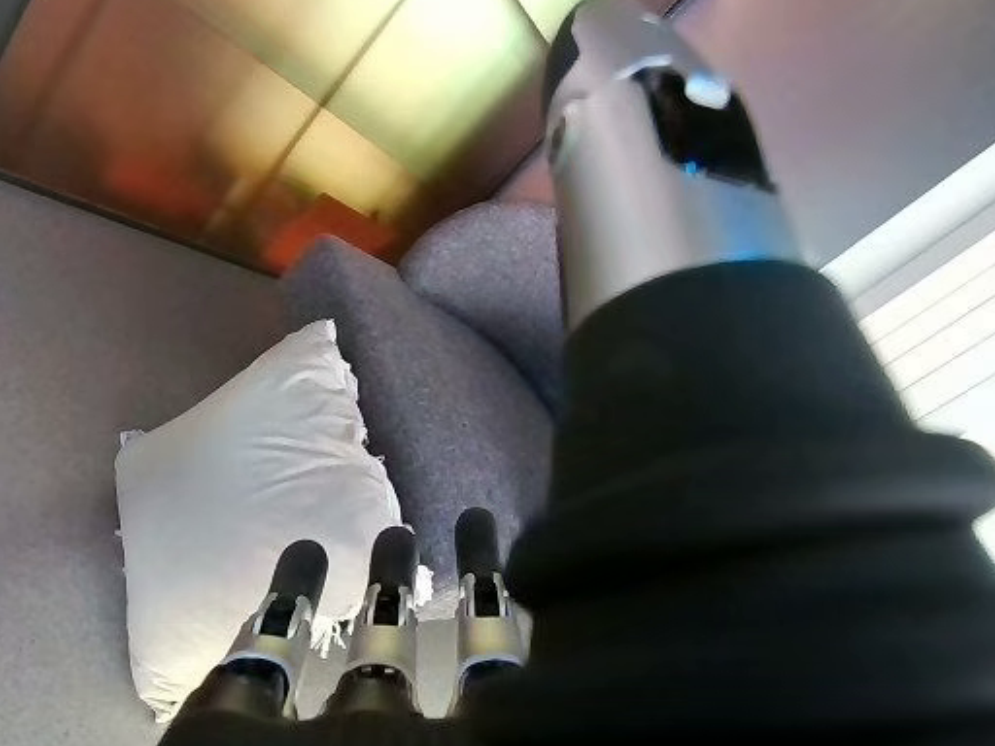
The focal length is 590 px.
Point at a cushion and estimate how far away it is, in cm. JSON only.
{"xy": [245, 508], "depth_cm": 64.6}
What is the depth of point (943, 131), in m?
1.111
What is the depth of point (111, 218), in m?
1.168
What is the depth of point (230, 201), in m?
1.294
